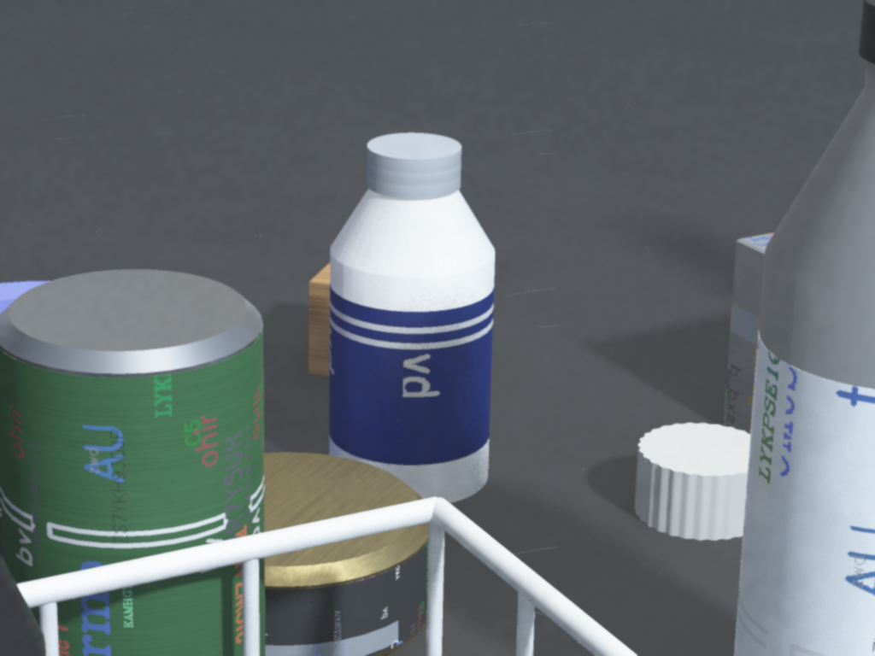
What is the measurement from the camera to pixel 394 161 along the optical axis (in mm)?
713

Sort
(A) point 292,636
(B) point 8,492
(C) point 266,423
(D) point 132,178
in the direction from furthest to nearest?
(D) point 132,178, (C) point 266,423, (A) point 292,636, (B) point 8,492

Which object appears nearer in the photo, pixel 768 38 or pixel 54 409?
pixel 54 409

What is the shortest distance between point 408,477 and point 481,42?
640mm

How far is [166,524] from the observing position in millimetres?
547

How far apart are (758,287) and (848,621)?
0.251 m

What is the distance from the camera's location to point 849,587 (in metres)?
0.537

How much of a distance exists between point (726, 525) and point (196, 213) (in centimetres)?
38.1

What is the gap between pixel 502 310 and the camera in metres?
0.916

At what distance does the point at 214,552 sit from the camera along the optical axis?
545mm

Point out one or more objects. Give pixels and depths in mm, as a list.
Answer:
- cap (693, 480): 717 mm

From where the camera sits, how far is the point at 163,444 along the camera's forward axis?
21.26 inches

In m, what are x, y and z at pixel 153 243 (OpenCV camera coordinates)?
(-0.123, -0.037, 0.985)

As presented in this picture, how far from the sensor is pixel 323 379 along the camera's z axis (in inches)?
33.19

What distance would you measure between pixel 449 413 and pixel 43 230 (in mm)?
326

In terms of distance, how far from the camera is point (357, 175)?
108.4 centimetres

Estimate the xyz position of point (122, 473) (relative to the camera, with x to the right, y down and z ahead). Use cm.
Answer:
(-7.5, 3.5, 54.0)

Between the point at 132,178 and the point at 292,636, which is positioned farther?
the point at 132,178
